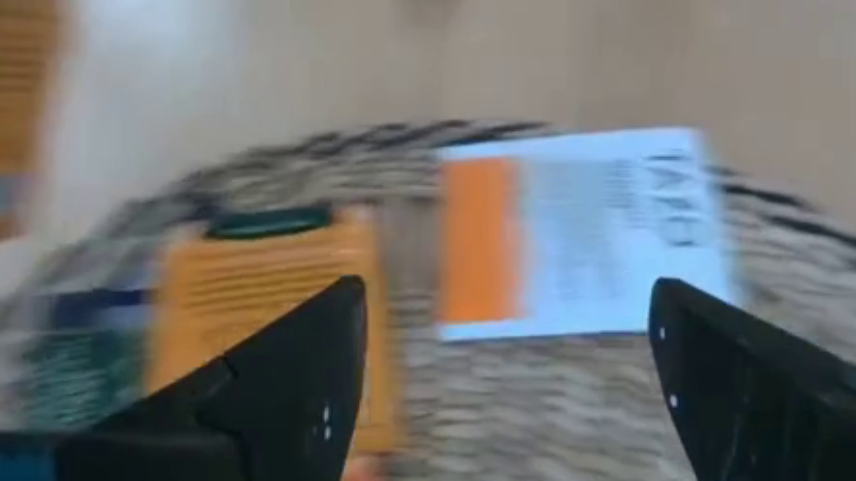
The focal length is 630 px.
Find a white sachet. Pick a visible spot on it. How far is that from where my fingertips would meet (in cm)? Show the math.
Where the fingertips would meet: pixel (506, 323), depth ≈ 10.9 cm
White sachet: pixel (582, 230), depth ≈ 18.7 cm
Ahead = object depth − fingertip depth = 18.7 − 10.9 = 7.8 cm
Right of the fingertips ≈ 3.0 cm
Down from the fingertips ≈ -1.4 cm
Straight-line distance = √(ahead² + right² + down²) = √(7.8² + 3.0² + (-1.4)²) = 8.5 cm
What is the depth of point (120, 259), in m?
0.206
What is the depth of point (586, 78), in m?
0.225
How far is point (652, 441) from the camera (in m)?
0.159
